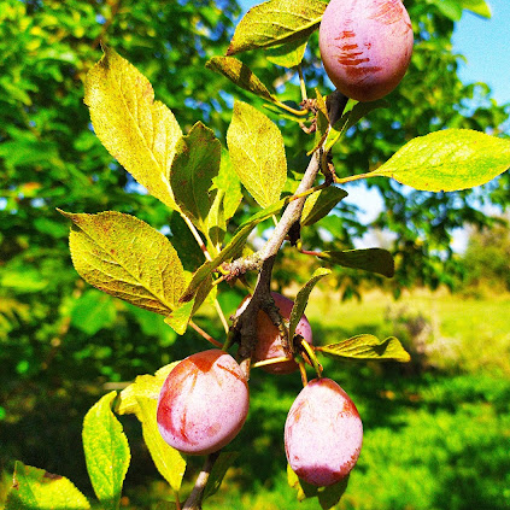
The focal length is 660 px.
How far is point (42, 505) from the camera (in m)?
0.268
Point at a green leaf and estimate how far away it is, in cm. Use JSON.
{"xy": [133, 123], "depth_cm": 22.1}
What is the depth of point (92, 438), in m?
0.286
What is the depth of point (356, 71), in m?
0.226
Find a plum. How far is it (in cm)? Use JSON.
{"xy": [365, 40], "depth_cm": 22.6}
